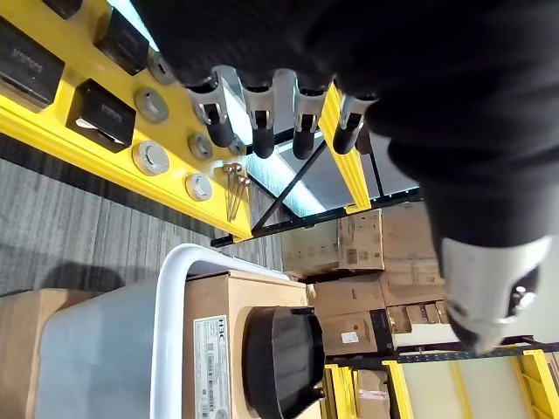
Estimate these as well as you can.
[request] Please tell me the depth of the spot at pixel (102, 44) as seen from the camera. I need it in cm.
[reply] 56.9
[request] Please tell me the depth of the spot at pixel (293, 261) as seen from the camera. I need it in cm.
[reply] 160.6
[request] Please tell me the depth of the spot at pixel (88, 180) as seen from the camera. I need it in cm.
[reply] 67.5
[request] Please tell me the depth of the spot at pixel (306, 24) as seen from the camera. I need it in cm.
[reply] 6.0
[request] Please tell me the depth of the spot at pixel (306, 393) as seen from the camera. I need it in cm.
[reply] 42.0
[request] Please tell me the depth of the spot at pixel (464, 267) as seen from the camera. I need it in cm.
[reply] 8.7
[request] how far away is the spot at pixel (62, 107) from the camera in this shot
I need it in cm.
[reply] 47.8
